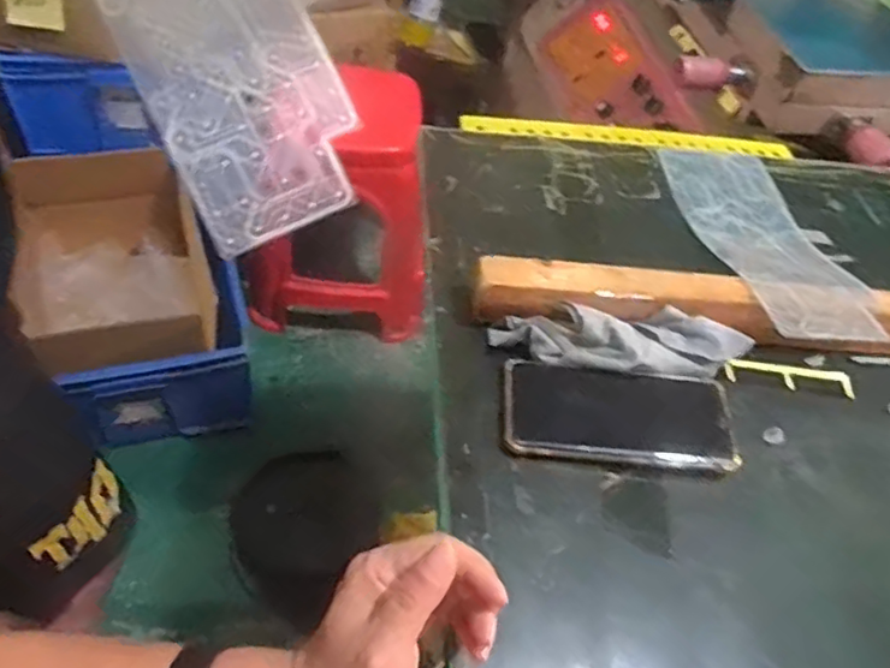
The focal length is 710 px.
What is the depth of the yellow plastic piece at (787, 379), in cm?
56.9
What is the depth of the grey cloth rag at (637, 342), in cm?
53.9
